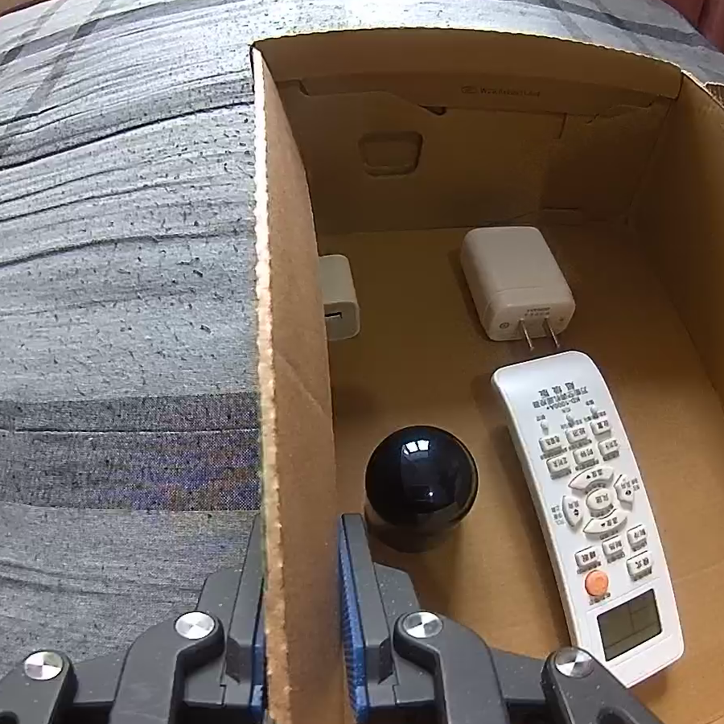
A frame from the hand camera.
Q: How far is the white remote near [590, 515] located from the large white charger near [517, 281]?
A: The Euclidean distance from the white remote to the large white charger near [517, 281] measures 103 mm.
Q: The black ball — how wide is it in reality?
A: From the image, the width of the black ball is estimated at 38 mm.
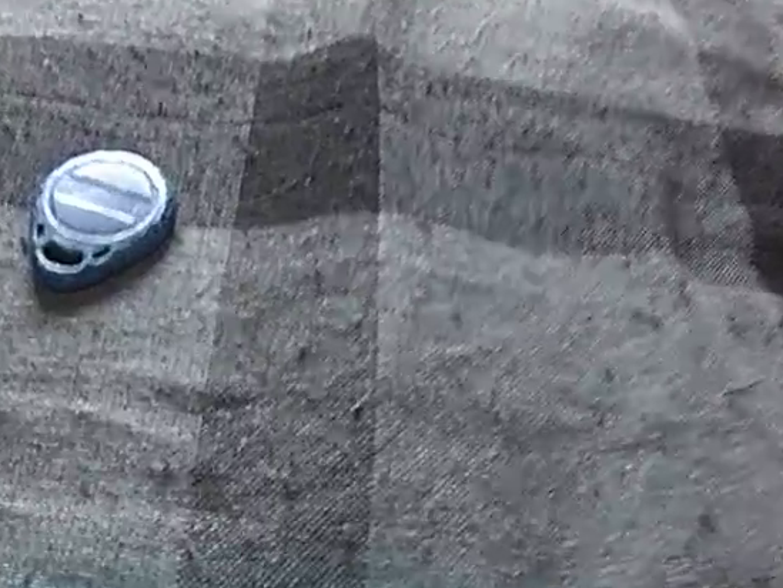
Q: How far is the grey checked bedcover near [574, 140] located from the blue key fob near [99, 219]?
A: The Euclidean distance from the grey checked bedcover to the blue key fob measures 105 mm.
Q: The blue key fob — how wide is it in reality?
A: From the image, the width of the blue key fob is estimated at 29 mm.
